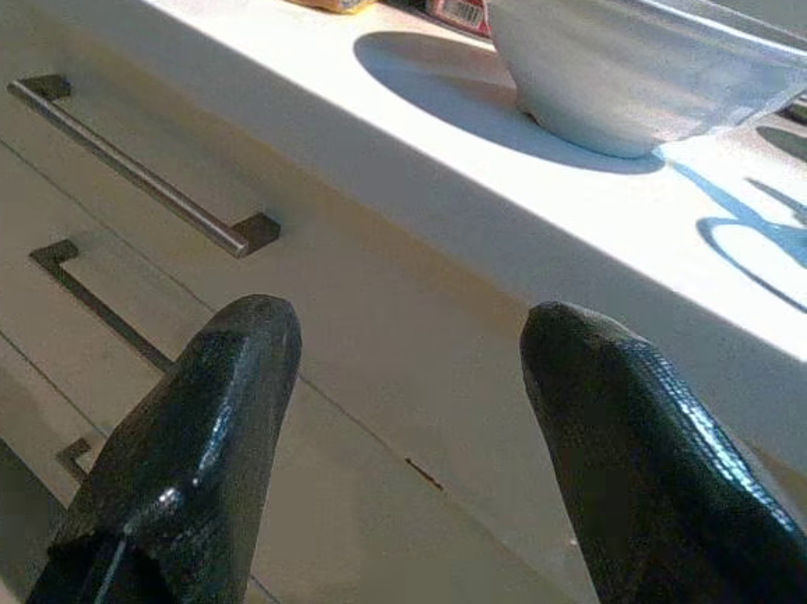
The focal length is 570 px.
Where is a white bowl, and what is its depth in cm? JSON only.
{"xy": [626, 63], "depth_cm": 21.5}
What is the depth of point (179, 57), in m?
0.271
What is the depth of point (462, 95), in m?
0.287
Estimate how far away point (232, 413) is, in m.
0.065
